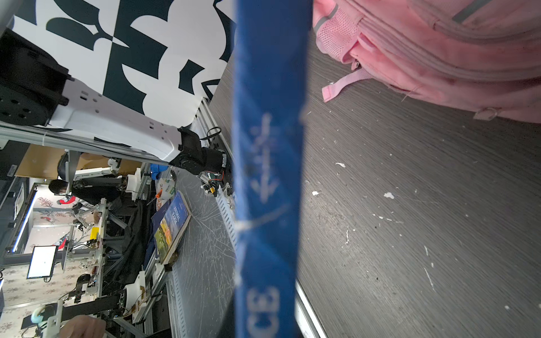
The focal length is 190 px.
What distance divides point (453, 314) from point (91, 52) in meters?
0.848

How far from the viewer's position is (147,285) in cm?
83.0

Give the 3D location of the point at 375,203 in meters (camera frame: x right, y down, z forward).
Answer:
(0.155, 0.041, 0.252)

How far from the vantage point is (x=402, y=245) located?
224 mm

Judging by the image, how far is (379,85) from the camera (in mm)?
266

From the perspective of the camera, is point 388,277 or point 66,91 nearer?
point 388,277

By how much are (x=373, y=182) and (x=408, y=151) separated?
0.176 ft

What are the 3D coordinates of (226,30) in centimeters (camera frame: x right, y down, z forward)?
(-10.6, -43.1, 62.2)

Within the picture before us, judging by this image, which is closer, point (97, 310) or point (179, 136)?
point (179, 136)

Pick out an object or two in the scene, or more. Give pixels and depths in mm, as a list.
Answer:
- bag (439, 44): 175 mm

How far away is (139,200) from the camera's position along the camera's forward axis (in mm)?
1221

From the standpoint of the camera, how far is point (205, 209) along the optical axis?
0.578 m

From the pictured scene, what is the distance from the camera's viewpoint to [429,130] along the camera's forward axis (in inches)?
8.65

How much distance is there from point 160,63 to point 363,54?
597 millimetres

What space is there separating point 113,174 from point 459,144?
144.6 centimetres

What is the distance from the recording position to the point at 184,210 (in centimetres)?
66.6

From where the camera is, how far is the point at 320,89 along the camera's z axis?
33.9 centimetres

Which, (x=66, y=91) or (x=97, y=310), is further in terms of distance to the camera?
(x=97, y=310)
